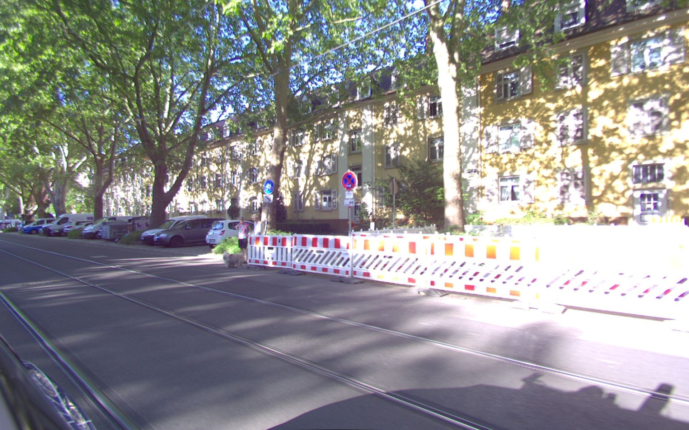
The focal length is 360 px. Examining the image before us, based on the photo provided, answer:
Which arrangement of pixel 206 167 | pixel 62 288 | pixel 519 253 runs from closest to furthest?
pixel 519 253 → pixel 62 288 → pixel 206 167

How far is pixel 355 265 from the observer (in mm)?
10317

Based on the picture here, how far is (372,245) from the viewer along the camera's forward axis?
8.34 meters

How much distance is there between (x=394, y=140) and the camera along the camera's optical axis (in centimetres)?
2595

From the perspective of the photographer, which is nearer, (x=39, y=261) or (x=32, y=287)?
(x=32, y=287)

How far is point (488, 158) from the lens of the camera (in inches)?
829

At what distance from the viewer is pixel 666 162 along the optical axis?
16081mm

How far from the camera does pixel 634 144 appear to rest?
54.9 ft

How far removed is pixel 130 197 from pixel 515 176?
59.3 metres

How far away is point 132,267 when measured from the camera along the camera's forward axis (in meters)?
11.5

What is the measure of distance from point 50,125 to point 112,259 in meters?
25.3

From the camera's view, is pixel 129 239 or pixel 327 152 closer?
pixel 129 239

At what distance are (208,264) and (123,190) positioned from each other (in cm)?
5923

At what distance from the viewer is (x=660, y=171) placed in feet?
63.4

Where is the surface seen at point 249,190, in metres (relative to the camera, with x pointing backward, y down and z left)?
(-37.75, -2.39, 9.44)

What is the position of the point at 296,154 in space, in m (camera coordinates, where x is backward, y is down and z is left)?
(-32.82, -5.30, 3.87)

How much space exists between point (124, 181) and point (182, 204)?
2138 cm

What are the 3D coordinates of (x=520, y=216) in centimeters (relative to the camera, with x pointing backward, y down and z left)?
(-1791, 14, -908)

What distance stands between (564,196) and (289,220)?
19.7 meters

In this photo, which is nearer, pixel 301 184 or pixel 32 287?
pixel 32 287

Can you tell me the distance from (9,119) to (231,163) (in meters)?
18.8

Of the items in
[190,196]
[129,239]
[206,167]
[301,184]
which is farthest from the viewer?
[190,196]

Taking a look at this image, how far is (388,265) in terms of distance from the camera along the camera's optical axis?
952cm
